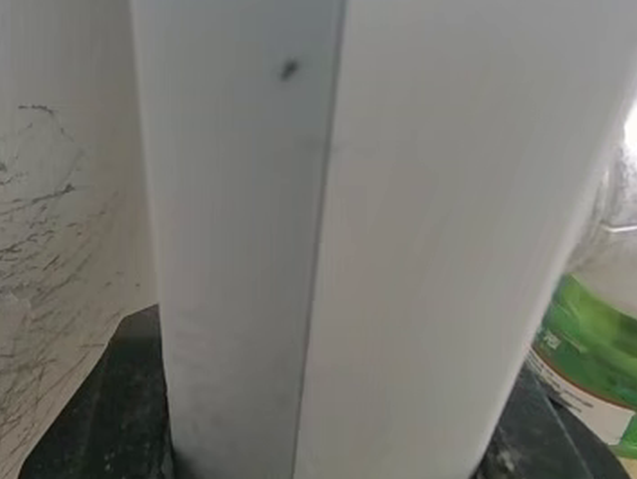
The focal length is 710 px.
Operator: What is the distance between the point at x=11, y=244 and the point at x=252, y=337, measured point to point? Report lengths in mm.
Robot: approx. 65 mm
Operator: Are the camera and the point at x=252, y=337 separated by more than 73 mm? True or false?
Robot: false
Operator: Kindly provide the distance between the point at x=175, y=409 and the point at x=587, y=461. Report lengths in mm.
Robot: approx. 37 mm
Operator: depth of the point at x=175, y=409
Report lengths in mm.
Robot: approx. 60 mm
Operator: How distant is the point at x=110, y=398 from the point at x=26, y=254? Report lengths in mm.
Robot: approx. 49 mm
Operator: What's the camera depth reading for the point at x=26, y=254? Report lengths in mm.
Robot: approx. 107 mm
